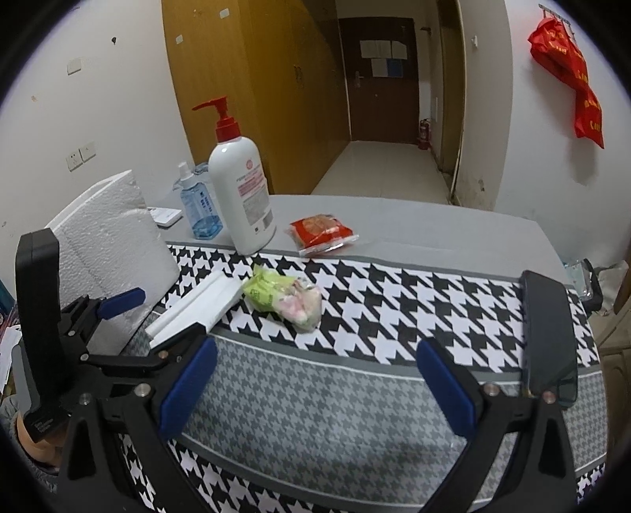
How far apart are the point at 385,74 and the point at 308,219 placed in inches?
138.79

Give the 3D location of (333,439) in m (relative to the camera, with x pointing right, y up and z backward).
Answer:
(0.013, -0.122, -0.141)

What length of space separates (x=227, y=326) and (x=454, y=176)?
2015 mm

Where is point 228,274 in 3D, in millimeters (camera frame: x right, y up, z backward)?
(-108, -7, -285)

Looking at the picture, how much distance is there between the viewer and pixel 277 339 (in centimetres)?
21.2

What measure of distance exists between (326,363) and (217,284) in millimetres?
153

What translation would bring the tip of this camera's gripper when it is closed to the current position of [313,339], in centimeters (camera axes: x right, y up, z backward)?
(-0.4, -2.6, -8.0)

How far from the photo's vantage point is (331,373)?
182 mm

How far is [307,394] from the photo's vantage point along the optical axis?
0.562 feet

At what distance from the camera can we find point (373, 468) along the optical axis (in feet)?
0.397

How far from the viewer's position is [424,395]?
15.5 cm

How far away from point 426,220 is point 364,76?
11.478 feet

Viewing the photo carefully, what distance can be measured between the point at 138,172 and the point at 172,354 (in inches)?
55.10

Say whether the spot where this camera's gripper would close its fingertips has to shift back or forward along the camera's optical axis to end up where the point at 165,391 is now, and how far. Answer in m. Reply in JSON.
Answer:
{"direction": "back", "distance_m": 0.066}

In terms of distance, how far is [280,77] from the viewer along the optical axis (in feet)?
4.000

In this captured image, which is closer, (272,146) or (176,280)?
(176,280)

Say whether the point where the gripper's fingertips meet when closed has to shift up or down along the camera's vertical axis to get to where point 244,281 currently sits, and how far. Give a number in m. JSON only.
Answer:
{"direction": "up", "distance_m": 0.022}

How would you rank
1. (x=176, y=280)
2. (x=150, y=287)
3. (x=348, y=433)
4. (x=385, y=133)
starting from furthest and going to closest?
(x=385, y=133), (x=176, y=280), (x=150, y=287), (x=348, y=433)

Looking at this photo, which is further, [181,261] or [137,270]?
[181,261]

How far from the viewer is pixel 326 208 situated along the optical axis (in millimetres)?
368

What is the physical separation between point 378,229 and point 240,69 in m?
1.269

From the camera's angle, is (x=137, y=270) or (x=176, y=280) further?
(x=176, y=280)

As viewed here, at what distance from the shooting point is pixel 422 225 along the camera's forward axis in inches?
12.29

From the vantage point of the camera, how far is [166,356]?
0.126 metres

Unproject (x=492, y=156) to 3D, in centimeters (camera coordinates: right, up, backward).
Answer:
(91.6, 58.0, -90.3)

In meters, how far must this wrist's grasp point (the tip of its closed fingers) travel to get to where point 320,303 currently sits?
0.084

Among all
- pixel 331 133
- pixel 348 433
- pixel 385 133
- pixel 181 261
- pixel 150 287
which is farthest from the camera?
pixel 385 133
